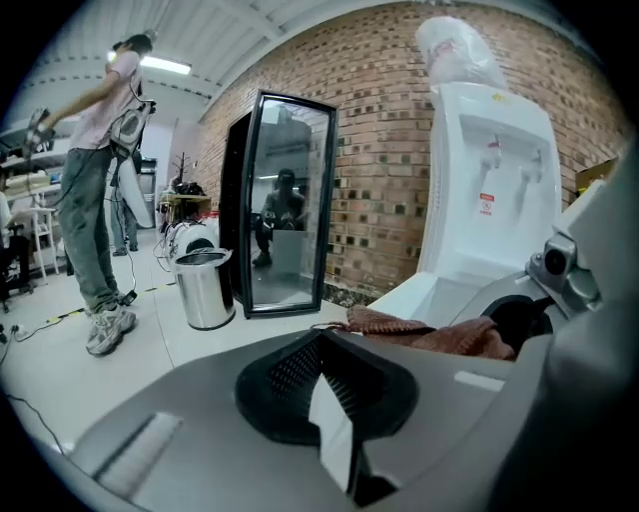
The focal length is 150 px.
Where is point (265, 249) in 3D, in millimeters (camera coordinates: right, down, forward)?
(-230, -21, 625)

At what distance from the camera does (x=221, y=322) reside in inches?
22.84

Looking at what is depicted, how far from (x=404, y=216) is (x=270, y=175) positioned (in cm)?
61.2

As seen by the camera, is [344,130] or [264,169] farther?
[344,130]

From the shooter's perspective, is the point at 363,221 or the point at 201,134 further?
the point at 201,134

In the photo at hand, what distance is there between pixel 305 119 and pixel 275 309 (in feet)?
2.941

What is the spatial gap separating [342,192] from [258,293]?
66.5 centimetres

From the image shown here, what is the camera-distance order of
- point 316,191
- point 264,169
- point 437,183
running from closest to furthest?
1. point 437,183
2. point 264,169
3. point 316,191

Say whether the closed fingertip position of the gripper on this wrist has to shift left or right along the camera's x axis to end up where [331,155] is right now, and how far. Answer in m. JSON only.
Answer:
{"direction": "right", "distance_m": 0.050}

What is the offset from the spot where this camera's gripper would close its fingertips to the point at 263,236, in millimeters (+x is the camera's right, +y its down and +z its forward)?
(-241, -128, 498)

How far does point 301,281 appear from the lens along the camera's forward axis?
2.392ft

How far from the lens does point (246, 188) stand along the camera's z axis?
0.515 meters

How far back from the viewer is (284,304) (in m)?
0.717

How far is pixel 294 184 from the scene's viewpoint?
0.604 metres

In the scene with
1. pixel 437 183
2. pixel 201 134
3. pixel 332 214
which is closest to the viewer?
pixel 437 183

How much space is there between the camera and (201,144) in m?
1.811

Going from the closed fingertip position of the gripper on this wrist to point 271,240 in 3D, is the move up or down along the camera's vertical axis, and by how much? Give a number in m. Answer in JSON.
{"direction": "up", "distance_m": 0.113}

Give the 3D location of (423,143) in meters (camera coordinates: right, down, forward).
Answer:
(0.471, -0.497, 0.500)

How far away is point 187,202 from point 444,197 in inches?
112.03

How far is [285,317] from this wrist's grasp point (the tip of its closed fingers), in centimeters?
68.2

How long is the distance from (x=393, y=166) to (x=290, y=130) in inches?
19.43

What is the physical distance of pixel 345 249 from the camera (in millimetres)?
808

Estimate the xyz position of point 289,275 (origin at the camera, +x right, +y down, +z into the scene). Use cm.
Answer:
(-14.0, 10.0, 69.8)

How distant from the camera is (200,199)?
1684mm

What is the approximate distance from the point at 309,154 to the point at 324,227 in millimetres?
336

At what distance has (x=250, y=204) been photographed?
1.787ft
